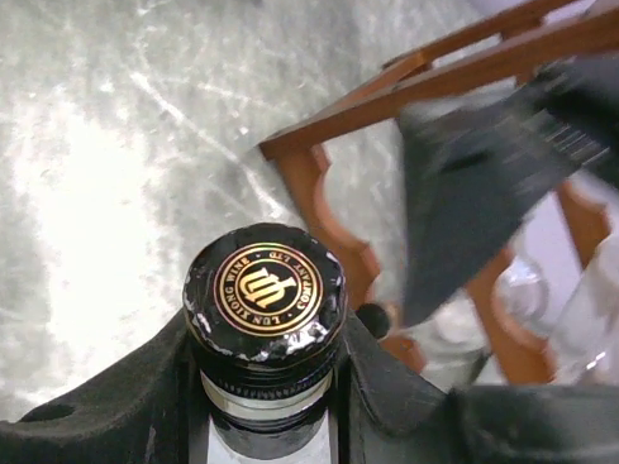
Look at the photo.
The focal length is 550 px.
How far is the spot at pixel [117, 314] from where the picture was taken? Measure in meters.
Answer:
about 0.319 meters
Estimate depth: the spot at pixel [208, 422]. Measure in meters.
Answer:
about 0.126 meters
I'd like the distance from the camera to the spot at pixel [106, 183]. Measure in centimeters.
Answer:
about 32.6 centimeters
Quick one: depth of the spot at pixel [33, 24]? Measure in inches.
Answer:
about 12.2 inches
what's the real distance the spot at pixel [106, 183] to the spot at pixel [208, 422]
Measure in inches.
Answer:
about 9.2 inches
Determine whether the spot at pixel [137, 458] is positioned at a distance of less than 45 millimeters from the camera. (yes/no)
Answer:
no
